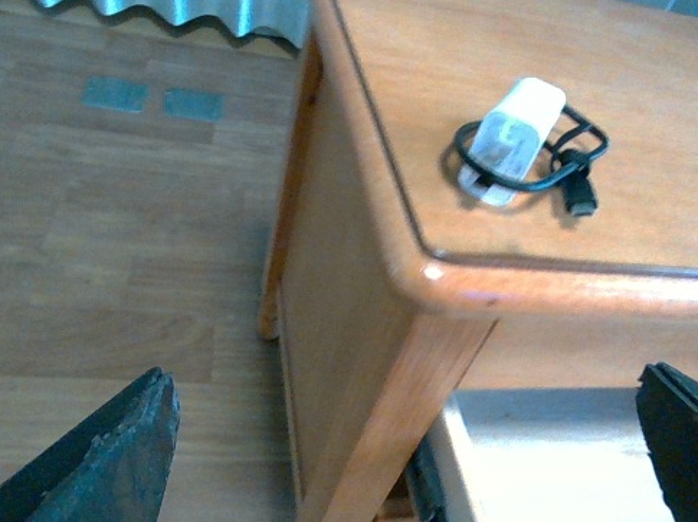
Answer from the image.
Hey, is the drawer at pixel (536, 485) within 0.5 m of your fingertips right now? Format: JSON
Answer: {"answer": true}
